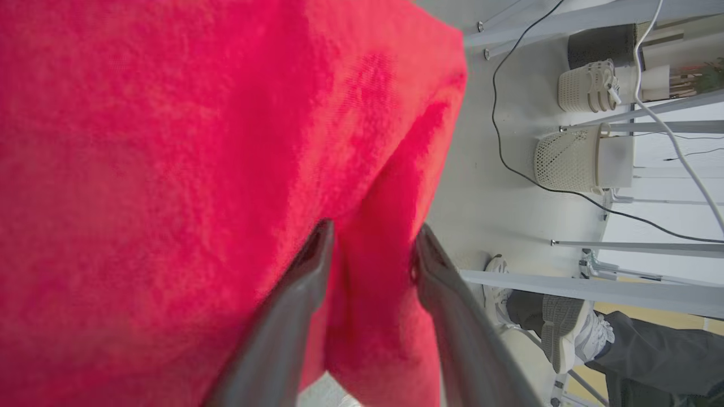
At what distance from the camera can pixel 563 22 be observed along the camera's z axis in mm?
519

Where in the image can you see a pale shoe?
(560,333)

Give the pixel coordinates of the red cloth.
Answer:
[170, 142]
